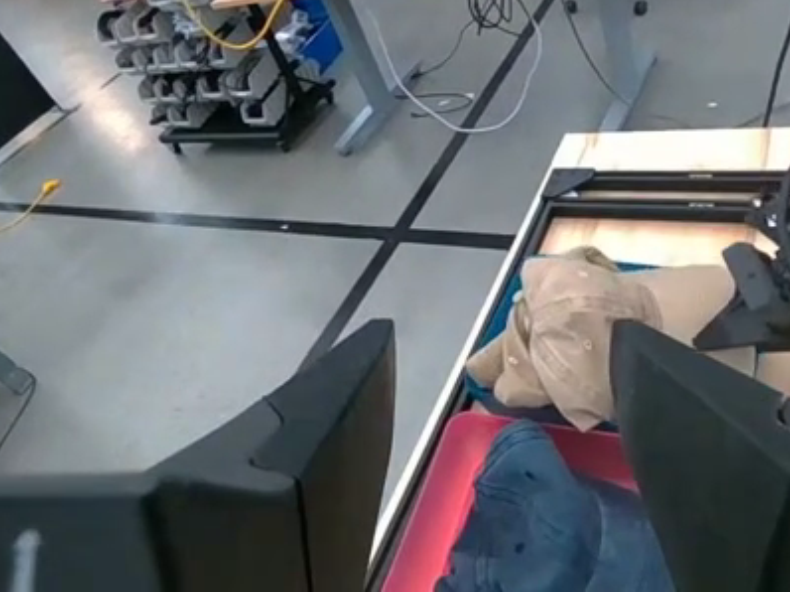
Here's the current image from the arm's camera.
### In your own frame, how far and which ways do you need to move to touch the blue hat?
A: 7.2 centimetres to the left, 31.4 centimetres up, 27.9 centimetres forward B: 7.2 centimetres to the right, 31.4 centimetres down, 27.9 centimetres forward C: 7.2 centimetres to the left, 31.4 centimetres down, 27.9 centimetres forward D: 7.2 centimetres to the right, 31.4 centimetres up, 27.9 centimetres forward
B

